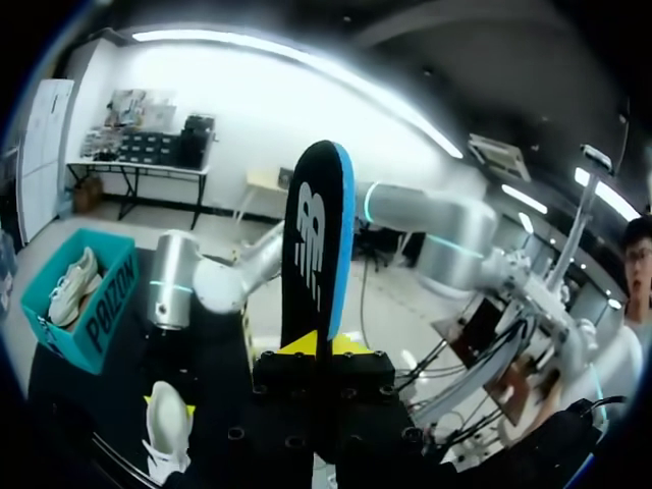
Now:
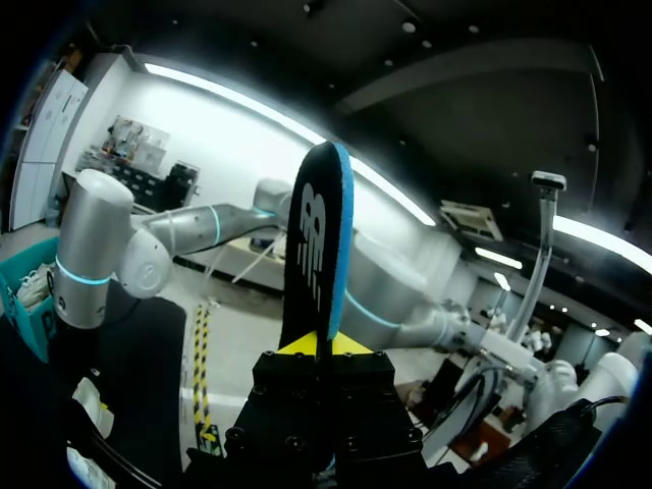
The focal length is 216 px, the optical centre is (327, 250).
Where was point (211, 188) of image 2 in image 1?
[231, 131]
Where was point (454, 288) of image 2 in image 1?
hidden
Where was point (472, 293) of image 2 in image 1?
[496, 230]
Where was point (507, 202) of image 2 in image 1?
[537, 144]
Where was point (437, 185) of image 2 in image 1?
[466, 118]
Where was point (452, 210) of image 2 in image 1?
[481, 144]
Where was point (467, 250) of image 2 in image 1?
[493, 185]
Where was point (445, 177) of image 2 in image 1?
[473, 111]
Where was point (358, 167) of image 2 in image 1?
[383, 97]
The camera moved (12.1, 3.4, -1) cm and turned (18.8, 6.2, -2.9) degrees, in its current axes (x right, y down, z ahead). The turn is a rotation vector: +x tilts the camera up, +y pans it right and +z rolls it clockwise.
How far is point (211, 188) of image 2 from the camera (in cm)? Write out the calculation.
Same point in image 1: (231, 131)
Lens distortion: too large to triangulate
Estimated depth ~ 252.7 cm
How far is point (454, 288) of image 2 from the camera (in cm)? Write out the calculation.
Same point in image 1: hidden, so can't triangulate
Estimated depth ~ 562.6 cm
